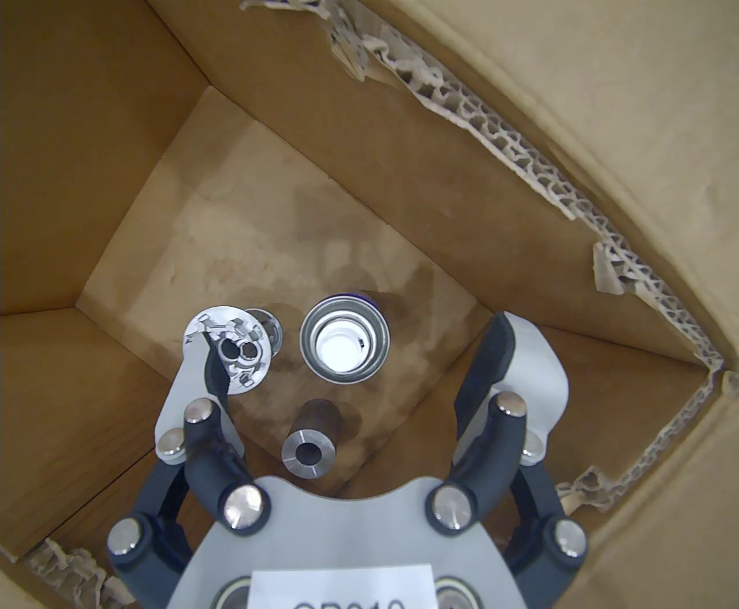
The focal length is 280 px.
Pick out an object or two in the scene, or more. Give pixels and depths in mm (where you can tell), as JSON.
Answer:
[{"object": "flanged metal disc", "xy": [231, 348], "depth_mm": 182}, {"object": "spray can", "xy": [345, 346]}, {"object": "short dark hollow tube", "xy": [309, 439], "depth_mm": 192}]

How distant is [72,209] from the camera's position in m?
0.179

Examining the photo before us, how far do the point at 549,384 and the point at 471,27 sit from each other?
0.308 ft

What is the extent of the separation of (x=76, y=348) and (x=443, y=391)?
285mm

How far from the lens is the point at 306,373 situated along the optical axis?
0.237 metres

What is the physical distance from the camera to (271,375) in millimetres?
238

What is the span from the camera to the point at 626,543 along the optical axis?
81 mm

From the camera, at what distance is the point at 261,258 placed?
0.228m

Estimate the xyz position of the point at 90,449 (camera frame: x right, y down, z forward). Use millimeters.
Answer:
(-159, 84, 159)

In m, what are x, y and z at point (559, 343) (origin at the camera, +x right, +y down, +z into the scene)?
(0.111, 0.021, 0.151)

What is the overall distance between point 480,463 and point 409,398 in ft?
0.592

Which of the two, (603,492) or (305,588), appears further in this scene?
(603,492)

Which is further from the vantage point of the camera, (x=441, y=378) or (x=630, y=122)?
(x=441, y=378)

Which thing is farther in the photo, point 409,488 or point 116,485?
point 116,485

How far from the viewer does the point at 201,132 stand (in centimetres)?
21.6

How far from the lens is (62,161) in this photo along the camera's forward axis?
0.152m

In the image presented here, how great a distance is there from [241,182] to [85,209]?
0.354 ft

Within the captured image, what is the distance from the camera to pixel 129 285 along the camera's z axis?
233mm
